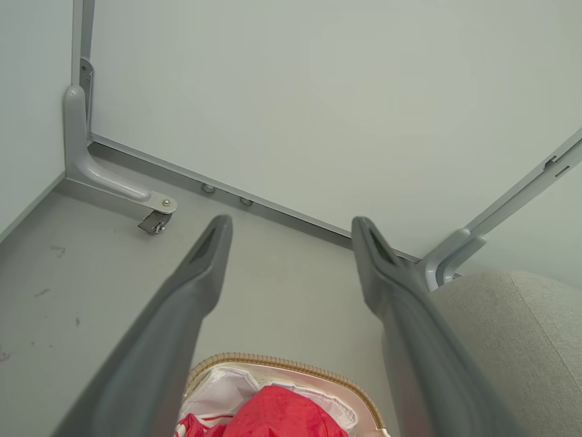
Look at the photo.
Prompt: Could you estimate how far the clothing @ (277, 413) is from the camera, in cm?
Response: Roughly 36.1 cm from the viewpoint.

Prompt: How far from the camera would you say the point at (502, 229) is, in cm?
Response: Roughly 82.0 cm from the viewpoint.

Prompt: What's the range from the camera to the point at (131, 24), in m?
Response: Depth: 0.478 m.

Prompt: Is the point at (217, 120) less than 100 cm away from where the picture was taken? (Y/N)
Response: Y

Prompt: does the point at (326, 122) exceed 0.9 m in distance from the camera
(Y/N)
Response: N

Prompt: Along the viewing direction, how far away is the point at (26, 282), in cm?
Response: Roughly 45.8 cm from the viewpoint.

